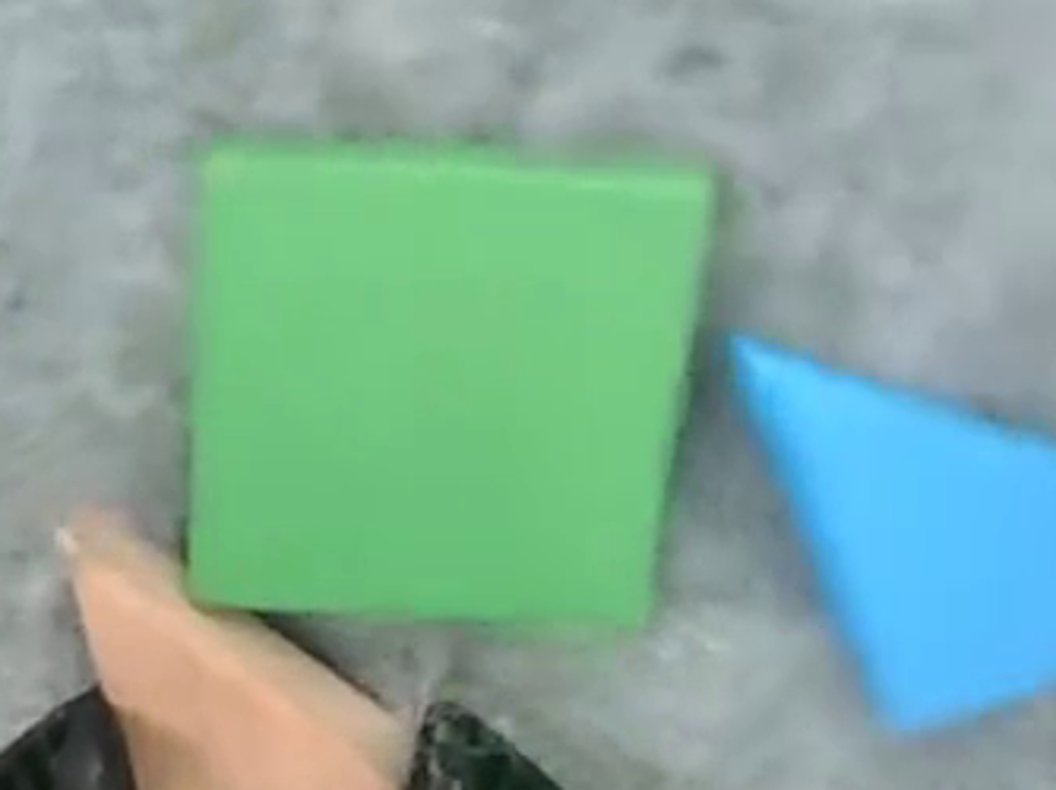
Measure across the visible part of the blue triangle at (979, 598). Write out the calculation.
Actual size ≈ 2.4 cm
Edge pixels: (936, 725), (1036, 436)
Size in pixels = √((1036 - 936)² + (725 - 436)²) = 306 px
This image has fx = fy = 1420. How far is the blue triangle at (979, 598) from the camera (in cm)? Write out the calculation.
Depth = focal length × actual size / size in pixels = 1420 × 2.4 / 306 = 11.1 cm
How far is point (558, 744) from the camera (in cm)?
12.7
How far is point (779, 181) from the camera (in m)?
0.10
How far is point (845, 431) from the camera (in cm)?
10.5
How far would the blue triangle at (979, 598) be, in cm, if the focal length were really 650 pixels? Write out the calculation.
Depth = focal length × actual size / size in pixels = 650 × 2.4 / 306 = 5.1 cm
